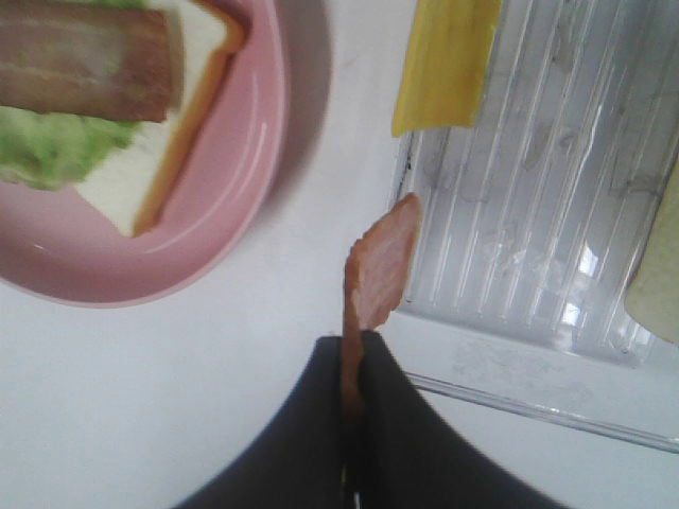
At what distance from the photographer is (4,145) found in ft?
0.774

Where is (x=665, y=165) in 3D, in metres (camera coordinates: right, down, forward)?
(0.135, -0.029, 0.222)

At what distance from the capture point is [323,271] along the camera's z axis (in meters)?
0.262

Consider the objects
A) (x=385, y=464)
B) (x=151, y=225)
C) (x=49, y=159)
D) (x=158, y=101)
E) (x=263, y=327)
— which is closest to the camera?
(x=385, y=464)

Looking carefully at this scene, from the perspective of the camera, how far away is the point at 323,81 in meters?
0.235

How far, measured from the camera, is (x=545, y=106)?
223 millimetres

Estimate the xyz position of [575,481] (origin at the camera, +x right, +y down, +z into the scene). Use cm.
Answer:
(11.9, 12.5, 27.0)

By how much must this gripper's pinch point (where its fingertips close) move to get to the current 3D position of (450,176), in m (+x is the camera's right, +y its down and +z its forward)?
(0.050, -0.058, 0.117)

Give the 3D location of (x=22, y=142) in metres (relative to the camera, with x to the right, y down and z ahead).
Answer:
(-0.139, -0.041, 0.235)

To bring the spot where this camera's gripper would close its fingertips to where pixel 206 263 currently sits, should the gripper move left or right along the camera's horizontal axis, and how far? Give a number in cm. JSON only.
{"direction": "left", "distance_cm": 5.9}

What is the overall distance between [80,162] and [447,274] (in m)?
0.172

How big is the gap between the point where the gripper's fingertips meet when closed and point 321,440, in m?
0.044

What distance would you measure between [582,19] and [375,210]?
0.114 meters

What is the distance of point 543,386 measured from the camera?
25.9 centimetres

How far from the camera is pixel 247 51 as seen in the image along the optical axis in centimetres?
22.5

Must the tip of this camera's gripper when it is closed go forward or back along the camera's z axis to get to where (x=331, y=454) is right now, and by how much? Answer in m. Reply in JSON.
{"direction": "back", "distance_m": 0.047}

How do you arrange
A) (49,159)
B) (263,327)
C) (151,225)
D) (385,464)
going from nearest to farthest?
(385,464)
(49,159)
(151,225)
(263,327)

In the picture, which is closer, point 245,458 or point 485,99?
point 245,458

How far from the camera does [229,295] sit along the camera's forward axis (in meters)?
0.275

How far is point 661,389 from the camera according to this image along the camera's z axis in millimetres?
249

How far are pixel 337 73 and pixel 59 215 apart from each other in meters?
0.159

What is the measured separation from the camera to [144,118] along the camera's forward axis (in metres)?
0.214

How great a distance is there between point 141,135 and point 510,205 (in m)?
0.163

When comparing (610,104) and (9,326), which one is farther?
(9,326)

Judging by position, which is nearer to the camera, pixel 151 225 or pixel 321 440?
pixel 321 440

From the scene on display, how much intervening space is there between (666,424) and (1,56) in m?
0.336
